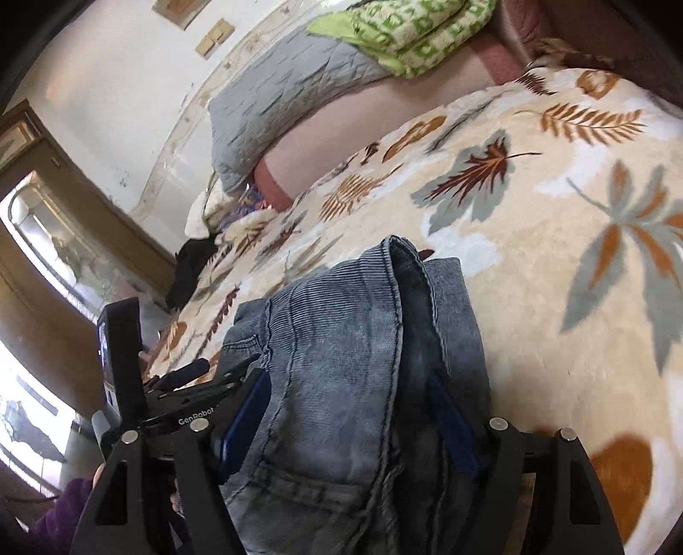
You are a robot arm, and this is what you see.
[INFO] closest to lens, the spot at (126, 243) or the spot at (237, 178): The spot at (237, 178).
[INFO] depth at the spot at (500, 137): 23 cm.
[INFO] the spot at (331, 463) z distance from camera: 10 cm.
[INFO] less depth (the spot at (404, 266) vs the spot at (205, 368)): The spot at (404, 266).
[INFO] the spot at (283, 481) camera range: 10 cm.
